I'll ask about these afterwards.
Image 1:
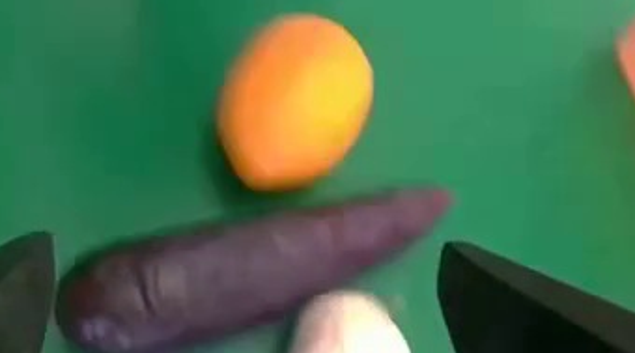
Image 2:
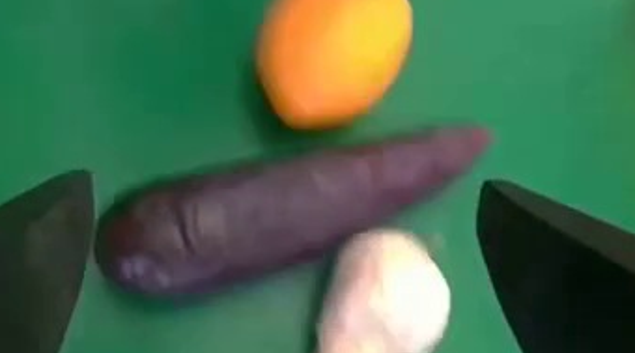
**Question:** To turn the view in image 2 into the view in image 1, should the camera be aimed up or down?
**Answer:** up

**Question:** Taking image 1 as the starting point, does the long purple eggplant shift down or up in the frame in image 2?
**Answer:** up

